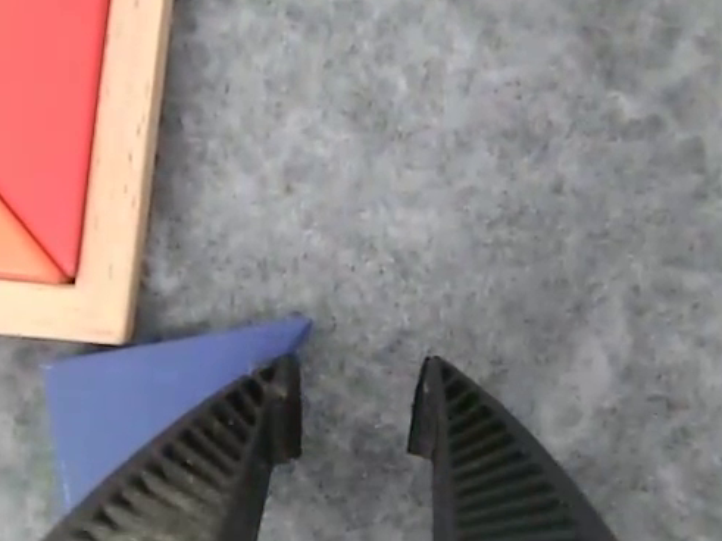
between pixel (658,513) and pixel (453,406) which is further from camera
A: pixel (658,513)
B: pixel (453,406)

A

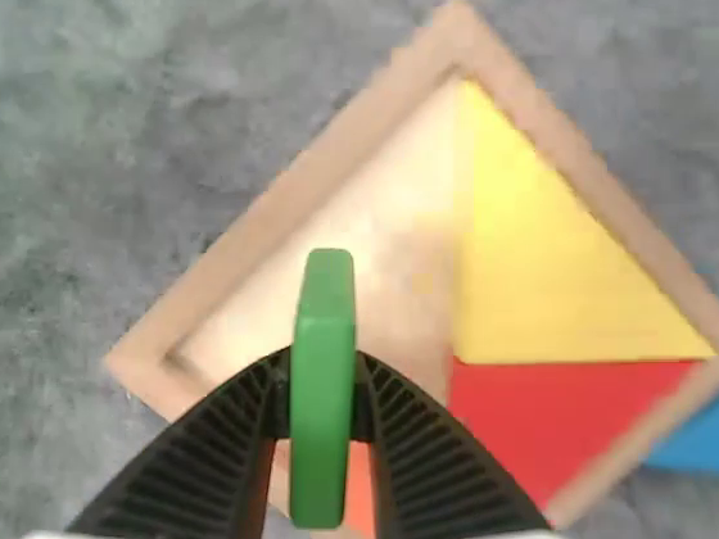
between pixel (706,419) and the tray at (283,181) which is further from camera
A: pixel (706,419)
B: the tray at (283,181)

A

